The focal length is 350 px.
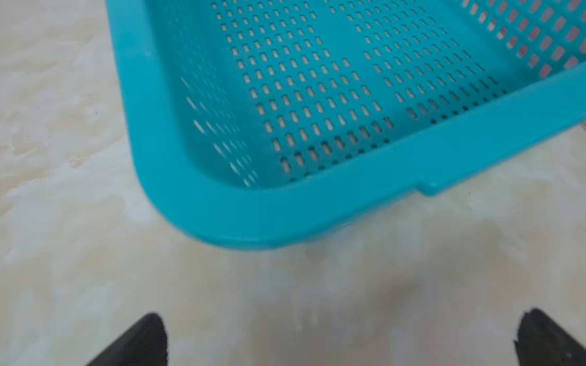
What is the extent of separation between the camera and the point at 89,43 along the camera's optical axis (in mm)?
282

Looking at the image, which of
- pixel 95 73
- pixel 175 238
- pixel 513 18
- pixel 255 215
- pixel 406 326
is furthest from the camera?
pixel 95 73

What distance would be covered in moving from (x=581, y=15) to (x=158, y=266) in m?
0.28

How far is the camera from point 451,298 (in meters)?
0.17

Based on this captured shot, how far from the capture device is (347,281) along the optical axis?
181 mm

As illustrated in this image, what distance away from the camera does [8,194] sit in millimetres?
220

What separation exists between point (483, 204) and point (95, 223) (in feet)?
0.70

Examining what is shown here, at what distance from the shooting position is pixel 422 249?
0.608 ft

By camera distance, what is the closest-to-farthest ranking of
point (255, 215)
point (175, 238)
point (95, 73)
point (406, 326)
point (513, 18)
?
point (255, 215) → point (406, 326) → point (175, 238) → point (513, 18) → point (95, 73)

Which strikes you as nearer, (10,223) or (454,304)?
(454,304)

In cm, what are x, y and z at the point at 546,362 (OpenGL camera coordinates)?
(5.8, -3.8, -8.0)

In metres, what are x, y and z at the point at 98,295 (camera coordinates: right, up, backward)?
(-0.089, -0.048, -0.188)

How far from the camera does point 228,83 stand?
0.816 ft

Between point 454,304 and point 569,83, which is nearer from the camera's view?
point 569,83

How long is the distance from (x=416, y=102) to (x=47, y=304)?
226 mm

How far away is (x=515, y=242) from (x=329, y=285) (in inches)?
4.04

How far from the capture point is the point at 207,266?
0.627 ft

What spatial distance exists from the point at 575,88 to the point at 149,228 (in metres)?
0.20

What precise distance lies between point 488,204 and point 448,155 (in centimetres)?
13.0

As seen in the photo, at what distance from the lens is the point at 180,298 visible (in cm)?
18.5

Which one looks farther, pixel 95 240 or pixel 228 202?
pixel 95 240

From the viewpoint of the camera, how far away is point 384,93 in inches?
9.32

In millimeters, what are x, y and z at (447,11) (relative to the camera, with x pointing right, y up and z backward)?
(135, 140, -278)
